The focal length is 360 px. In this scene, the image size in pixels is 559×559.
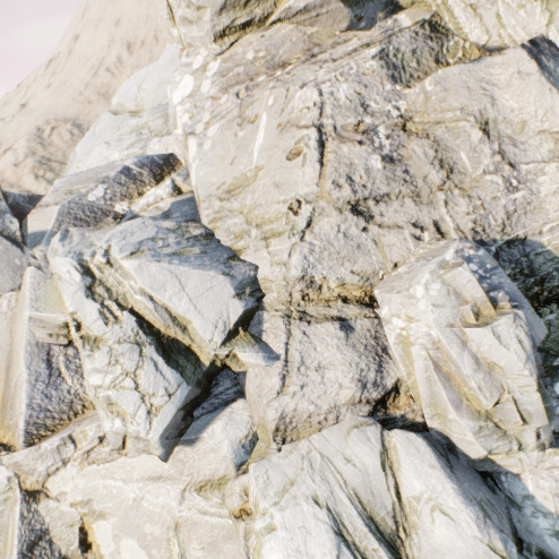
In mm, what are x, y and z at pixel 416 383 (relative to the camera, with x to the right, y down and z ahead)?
(2840, 2161, 7337)

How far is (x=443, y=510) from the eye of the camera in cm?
604

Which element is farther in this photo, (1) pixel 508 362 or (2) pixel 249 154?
(2) pixel 249 154

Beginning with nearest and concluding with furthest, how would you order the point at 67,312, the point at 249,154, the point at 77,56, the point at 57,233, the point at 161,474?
the point at 161,474 → the point at 67,312 → the point at 249,154 → the point at 57,233 → the point at 77,56

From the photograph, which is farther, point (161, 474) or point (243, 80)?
point (243, 80)

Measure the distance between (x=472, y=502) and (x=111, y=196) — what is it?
1200cm

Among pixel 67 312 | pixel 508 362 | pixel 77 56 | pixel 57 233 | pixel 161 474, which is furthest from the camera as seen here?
pixel 77 56

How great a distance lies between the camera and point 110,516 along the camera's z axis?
25.4 ft

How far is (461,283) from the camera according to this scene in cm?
661

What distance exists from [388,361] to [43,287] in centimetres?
889

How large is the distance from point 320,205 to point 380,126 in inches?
100

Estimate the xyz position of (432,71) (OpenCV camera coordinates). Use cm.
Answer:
(385, -516, 967)

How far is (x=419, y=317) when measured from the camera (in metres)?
6.77

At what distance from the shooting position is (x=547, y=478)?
246 inches

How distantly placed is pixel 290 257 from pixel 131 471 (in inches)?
244

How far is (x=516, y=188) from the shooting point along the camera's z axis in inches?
328

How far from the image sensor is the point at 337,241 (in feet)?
28.0

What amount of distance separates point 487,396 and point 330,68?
8.77m

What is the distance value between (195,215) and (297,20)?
250 inches

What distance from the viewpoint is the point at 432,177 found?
8.79 m

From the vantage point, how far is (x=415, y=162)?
8.93 meters

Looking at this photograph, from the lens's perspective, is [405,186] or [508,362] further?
[405,186]

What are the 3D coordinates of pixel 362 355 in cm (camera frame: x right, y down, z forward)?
(180, 168, 774)
